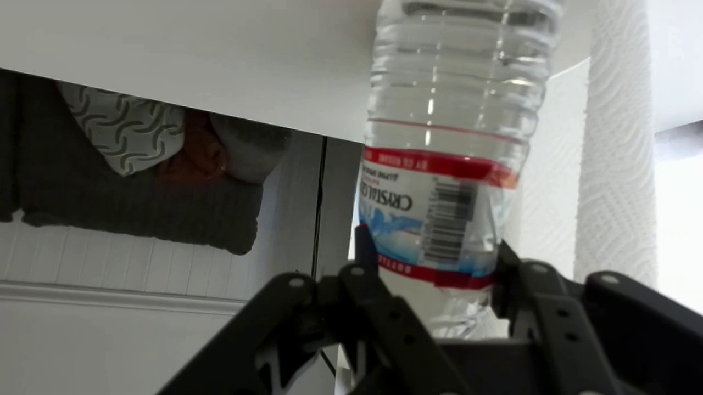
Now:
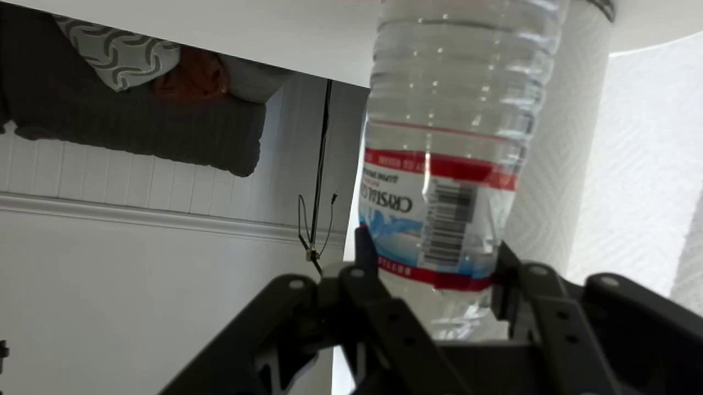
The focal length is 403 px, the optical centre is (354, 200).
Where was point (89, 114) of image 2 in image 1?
[95, 199]
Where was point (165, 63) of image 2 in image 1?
[170, 148]
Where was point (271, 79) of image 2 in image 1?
[267, 156]
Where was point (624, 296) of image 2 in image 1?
on the gripper
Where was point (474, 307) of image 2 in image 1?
moved
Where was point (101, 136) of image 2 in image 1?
[104, 220]
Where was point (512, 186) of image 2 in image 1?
moved
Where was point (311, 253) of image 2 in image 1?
hidden
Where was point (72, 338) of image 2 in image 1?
out of view
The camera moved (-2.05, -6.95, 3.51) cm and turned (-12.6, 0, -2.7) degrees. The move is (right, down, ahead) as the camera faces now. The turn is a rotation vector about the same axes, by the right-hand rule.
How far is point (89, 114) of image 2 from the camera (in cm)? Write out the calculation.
Same point in image 1: (95, 199)
Lens distortion: small
With the camera's turn undone = (95, 199) rotated by (12.6, 0, 2.7) degrees = (90, 96)
Parallax in y = 96 − 114 = -18 px
Pixels from centre = 96 − 200 = -104 px
Depth = (focal length × move down − pixels from centre × move ahead) ÷ parallax = (403 × (-6.95) − (-104) × 3.51) ÷ (-18) = (-2800.85 − (-365.04)) ÷ (-18) = -2435.81 ÷ (-18) = 135.3 cm
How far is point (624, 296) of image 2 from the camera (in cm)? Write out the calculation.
Same point in image 1: it moves with the camera, so can't triangulate
Depth ≈ 10.9 cm
